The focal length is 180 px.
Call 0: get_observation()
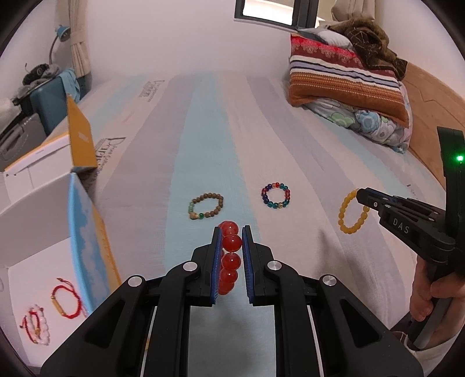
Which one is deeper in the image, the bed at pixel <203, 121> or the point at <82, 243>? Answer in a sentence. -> The bed at pixel <203, 121> is farther.
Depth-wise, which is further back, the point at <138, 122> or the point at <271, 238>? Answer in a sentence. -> It's the point at <138, 122>.
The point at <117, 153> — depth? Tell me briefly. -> 39.6 centimetres or so.
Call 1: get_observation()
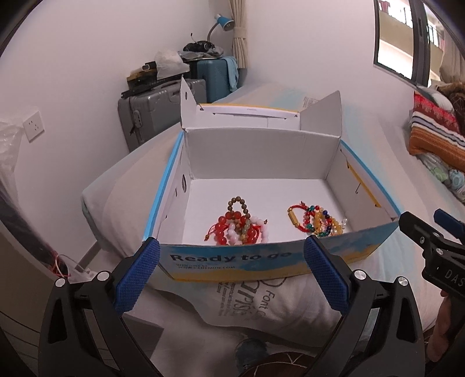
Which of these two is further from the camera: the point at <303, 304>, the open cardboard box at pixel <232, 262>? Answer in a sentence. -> The point at <303, 304> sits farther back.
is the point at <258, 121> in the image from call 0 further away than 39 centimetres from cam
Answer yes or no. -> Yes
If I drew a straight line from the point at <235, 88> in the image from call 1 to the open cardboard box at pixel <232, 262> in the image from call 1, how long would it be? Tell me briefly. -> approx 124.4 centimetres
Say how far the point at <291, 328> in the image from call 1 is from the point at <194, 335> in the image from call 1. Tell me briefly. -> Roughly 54.7 centimetres in a straight line.
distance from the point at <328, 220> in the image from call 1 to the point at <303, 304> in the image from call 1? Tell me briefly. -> approx 15.9 centimetres
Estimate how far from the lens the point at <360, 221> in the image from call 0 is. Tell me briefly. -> Roughly 18.2 centimetres from the viewpoint.
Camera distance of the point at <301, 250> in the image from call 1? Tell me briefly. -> Maybe 16.7 centimetres.
